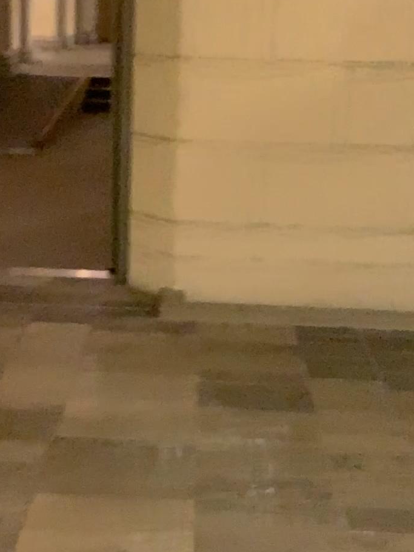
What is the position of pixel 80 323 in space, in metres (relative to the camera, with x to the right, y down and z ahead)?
(-0.59, 0.22, 4.50)

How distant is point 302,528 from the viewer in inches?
114

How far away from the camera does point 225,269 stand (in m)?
4.95

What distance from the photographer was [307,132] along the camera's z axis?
4.77 m

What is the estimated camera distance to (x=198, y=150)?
15.7 ft

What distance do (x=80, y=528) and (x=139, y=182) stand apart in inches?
95.0

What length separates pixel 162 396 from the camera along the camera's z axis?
3.77 metres

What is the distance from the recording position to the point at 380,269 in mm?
4929

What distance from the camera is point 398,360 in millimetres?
4310

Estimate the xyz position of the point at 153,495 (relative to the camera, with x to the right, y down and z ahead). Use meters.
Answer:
(-0.17, 0.68, 3.03)

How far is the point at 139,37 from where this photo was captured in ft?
15.7

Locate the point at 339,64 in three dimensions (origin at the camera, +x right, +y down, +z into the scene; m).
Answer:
(0.63, -1.02, 4.68)

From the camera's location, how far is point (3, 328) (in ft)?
14.5
